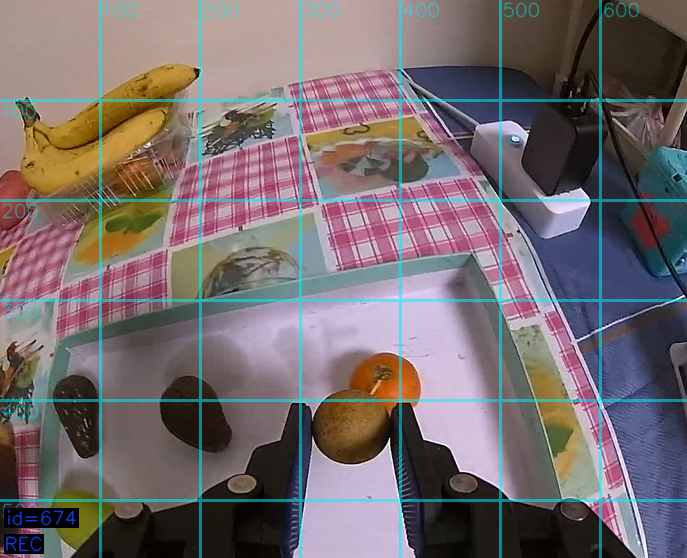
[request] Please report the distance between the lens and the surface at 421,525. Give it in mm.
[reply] Approximately 66 mm.
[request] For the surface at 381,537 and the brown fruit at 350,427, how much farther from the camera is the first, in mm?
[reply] Approximately 45 mm.
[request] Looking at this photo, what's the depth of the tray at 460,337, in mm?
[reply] Approximately 215 mm.
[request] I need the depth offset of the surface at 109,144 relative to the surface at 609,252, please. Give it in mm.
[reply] Approximately 49 mm.
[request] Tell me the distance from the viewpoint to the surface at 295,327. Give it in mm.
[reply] Approximately 230 mm.
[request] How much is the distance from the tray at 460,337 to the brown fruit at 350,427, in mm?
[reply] Approximately 126 mm.
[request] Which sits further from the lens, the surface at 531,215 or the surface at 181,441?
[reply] The surface at 531,215.
